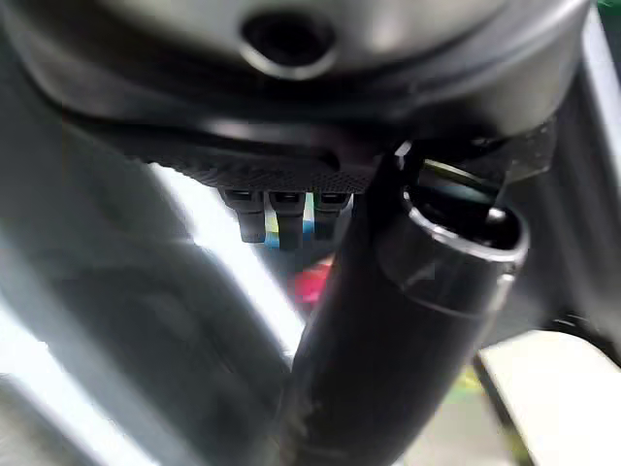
| nearest to cam (the point at x=306, y=451|the point at x=167, y=127) | The point at x=167, y=127 |
| the point at x=301, y=428 or the point at x=147, y=51 farther away | The point at x=301, y=428 |
| viewer distance to the point at x=306, y=338 | 7.8cm |
| distance between the point at x=167, y=127 and the point at x=306, y=338 | 5.8cm |
| the point at x=201, y=125 z distance from camera | 5.6cm |
| estimated depth of the point at x=349, y=376 | 6.7cm |
| the point at x=201, y=125 ↔ the point at x=301, y=428 distance | 7.6cm |
